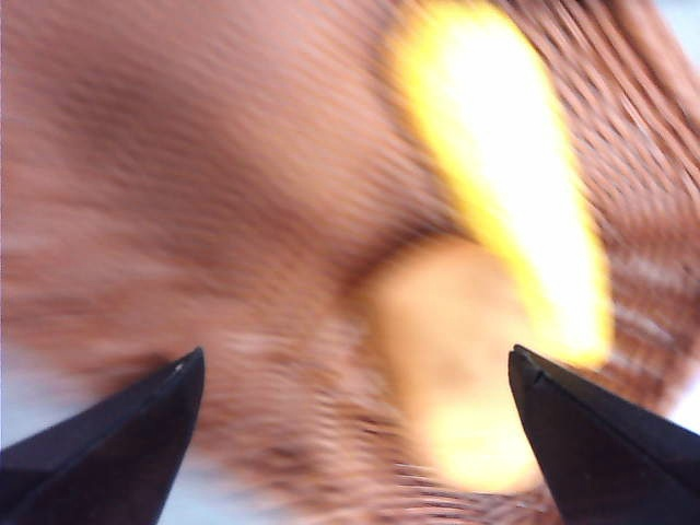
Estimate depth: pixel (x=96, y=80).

17.9 cm.

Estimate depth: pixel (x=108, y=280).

20.3 cm.

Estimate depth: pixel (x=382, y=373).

21.0 cm.

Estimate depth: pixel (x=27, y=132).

18.1 cm.

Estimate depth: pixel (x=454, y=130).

19.9 cm.

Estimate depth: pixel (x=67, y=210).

19.5 cm.

